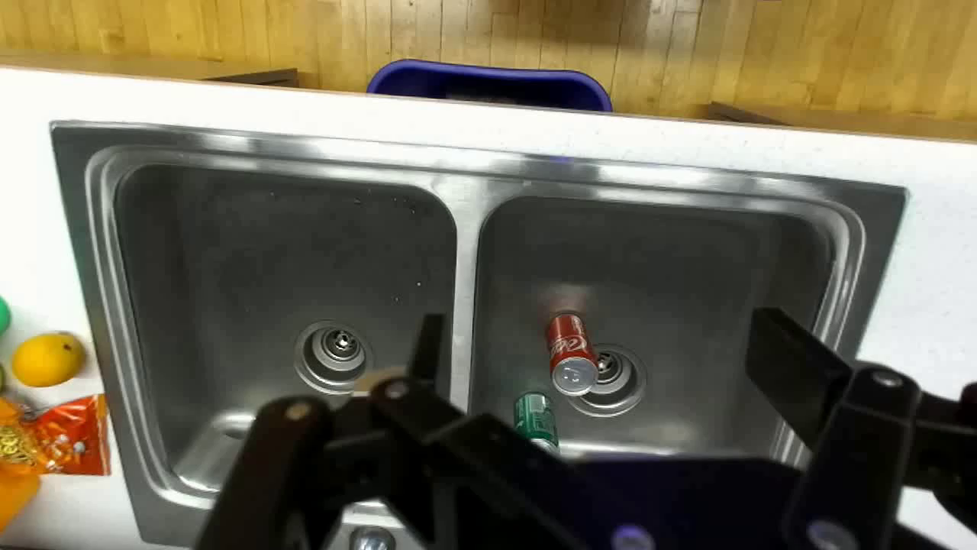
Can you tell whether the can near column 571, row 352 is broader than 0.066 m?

no

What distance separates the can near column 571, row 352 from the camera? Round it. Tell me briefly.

The depth is 0.64 m.

